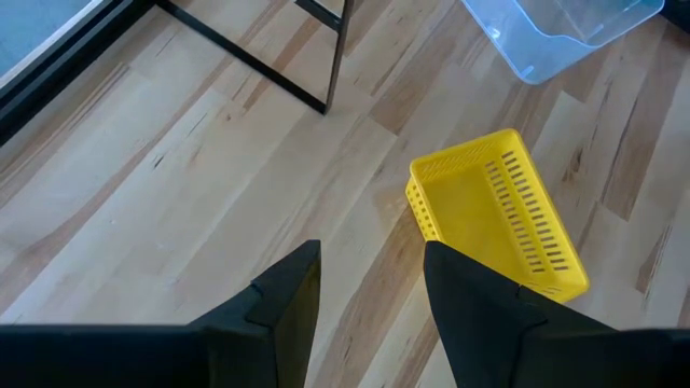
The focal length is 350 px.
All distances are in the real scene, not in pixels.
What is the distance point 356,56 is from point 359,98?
0.05 m

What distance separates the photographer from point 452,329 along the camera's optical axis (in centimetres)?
8.6

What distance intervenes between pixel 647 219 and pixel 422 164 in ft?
0.98

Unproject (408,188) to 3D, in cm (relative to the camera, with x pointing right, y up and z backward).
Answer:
(5.7, 0.8, -32.8)

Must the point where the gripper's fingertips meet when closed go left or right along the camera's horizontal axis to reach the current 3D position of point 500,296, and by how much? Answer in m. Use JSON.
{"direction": "right", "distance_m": 0.020}

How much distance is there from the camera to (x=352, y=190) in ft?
1.11

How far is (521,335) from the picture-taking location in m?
0.06

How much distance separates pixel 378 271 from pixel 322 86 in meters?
0.19

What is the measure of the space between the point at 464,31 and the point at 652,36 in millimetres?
276

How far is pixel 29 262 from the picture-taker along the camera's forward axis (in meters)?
0.28

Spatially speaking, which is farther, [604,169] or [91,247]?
[604,169]

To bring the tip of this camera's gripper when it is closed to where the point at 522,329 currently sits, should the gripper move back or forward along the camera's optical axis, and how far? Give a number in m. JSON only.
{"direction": "back", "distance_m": 0.050}

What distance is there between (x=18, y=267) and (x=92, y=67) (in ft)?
0.61

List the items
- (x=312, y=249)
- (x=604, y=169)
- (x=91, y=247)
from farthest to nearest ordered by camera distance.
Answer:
(x=604, y=169), (x=91, y=247), (x=312, y=249)

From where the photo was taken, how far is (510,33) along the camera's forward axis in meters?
0.38

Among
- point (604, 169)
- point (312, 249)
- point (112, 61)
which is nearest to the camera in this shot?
point (312, 249)

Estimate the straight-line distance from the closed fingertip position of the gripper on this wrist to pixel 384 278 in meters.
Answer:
0.22

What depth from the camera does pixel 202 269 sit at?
29.9 cm

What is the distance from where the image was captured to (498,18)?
38.4 cm

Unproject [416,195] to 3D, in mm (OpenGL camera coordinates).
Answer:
(62, 1, -312)

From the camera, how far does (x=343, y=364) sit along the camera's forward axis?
302 mm

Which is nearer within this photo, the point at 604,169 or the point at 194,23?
the point at 194,23

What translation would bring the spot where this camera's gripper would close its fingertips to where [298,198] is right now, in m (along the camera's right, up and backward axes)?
(-0.056, 0.017, -0.218)

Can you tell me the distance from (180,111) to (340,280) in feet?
0.71

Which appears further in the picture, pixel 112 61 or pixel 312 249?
pixel 112 61

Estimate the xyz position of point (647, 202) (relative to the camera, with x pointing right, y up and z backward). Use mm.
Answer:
(345, -6, -397)

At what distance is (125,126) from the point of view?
0.32m
